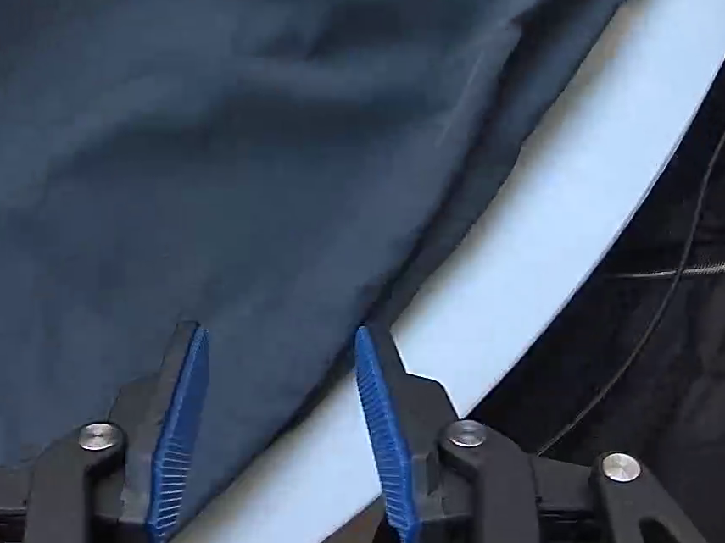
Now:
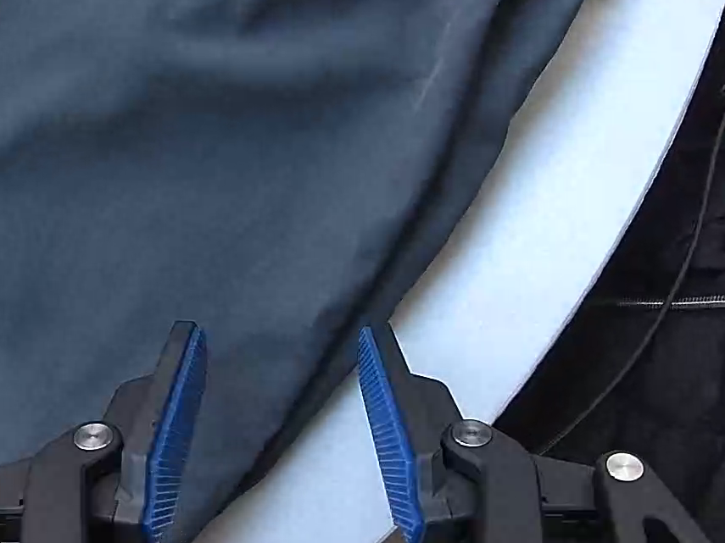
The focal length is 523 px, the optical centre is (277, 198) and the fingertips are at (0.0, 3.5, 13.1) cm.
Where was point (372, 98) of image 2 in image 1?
[406, 123]
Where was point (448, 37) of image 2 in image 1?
[474, 75]
